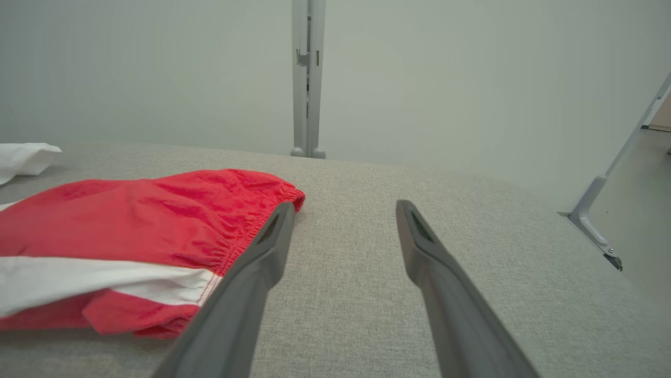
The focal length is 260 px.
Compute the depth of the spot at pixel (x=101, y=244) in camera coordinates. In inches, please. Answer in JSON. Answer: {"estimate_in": 6.4}
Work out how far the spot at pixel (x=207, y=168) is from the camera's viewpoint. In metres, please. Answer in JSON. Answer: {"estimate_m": 0.365}
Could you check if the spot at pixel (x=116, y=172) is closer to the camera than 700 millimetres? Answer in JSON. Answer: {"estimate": true}
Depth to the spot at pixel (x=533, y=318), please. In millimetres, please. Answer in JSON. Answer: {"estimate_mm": 213}
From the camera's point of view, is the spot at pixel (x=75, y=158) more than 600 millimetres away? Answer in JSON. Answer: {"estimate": false}
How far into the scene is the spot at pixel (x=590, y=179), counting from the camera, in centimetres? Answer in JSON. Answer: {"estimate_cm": 82.2}
